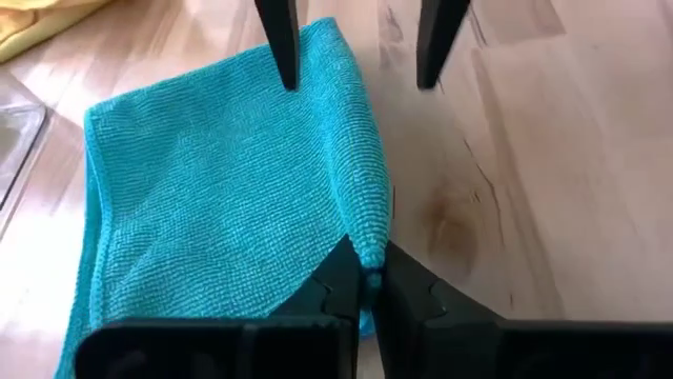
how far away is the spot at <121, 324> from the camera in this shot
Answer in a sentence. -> Its depth is about 1.3in.
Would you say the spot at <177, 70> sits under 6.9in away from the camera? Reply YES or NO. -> NO
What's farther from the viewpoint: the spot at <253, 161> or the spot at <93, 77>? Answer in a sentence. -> The spot at <93, 77> is the more distant one.
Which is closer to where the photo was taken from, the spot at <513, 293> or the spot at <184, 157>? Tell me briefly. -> the spot at <513, 293>
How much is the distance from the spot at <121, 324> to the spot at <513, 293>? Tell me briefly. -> Best guess: 4.5in.
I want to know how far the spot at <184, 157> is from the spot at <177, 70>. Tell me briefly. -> 3.4in or so.
